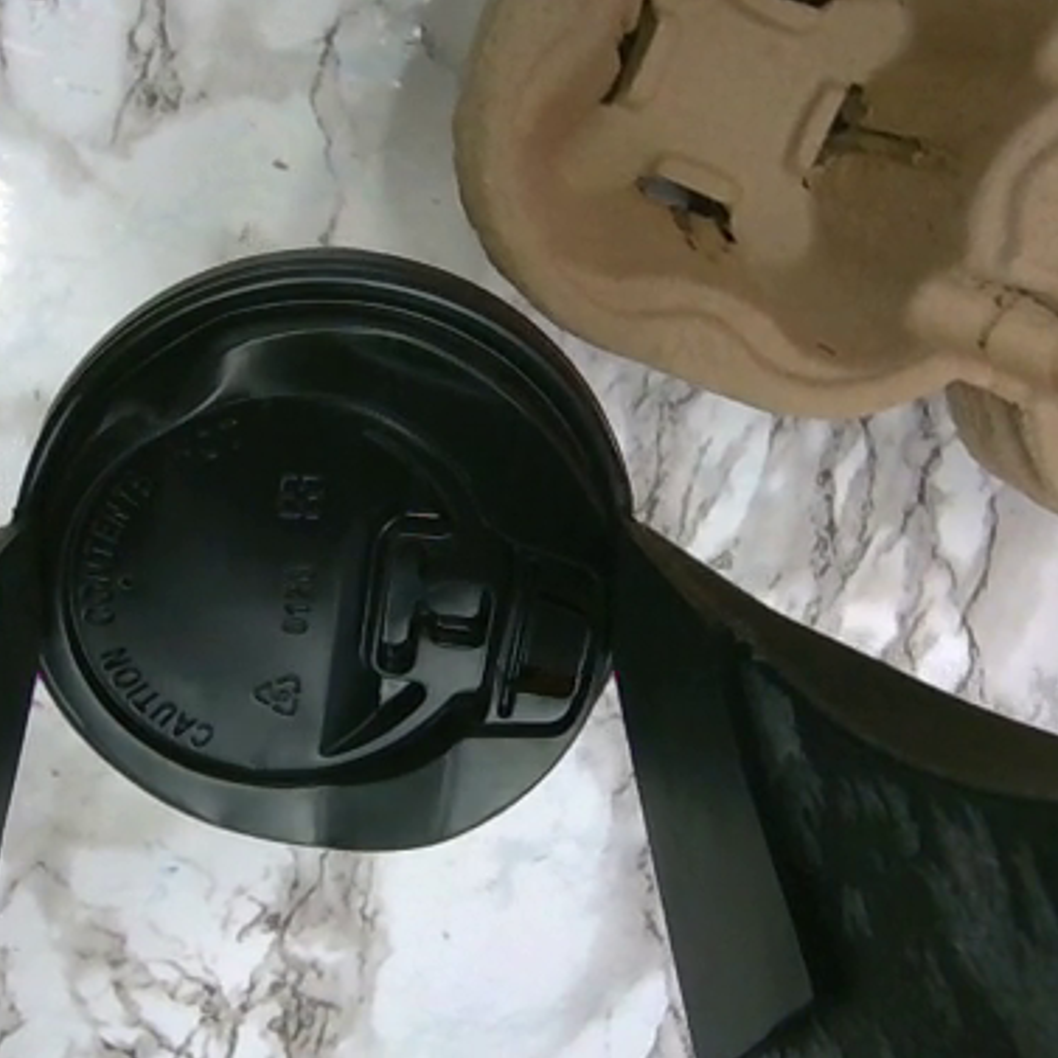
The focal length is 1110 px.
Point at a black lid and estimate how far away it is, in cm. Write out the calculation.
Location: (326, 498)
Endpoints: (281, 837), (357, 253)
Size in pixels = √((357 - 281)² + (837 - 253)²) = 589 px
Actual size ≈ 8.3 cm
Distance from the camera = focal length × actual size / size in pixels = 1110 × 8.3 / 589 = 15.6 cm
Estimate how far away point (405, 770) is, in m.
0.153
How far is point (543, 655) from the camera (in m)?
0.150
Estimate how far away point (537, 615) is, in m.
0.149
